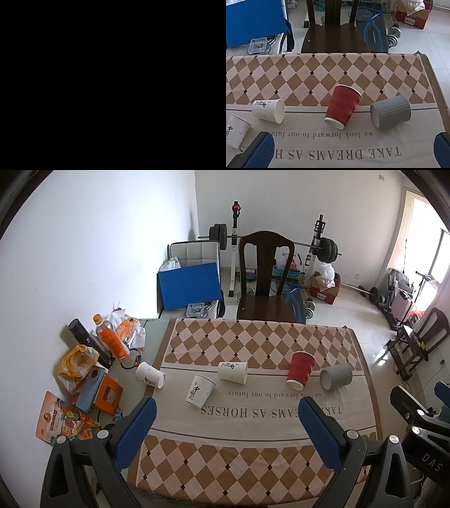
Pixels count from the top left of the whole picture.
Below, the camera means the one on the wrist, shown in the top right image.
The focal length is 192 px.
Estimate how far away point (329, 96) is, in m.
0.631
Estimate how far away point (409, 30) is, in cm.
211.9
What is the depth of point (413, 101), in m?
0.647
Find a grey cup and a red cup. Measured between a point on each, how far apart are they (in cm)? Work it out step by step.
Grey cup: pixel (390, 112), depth ~ 52.8 cm
Red cup: pixel (342, 106), depth ~ 53.6 cm
Offset in the image plane ~ 13.6 cm
Depth offset = 53.6 - 52.8 = 0.8 cm
Total distance = sqrt(offset in the image plane**2 + depth offset**2) = sqrt(13.6**2 + 0.8**2) = 13.6 cm
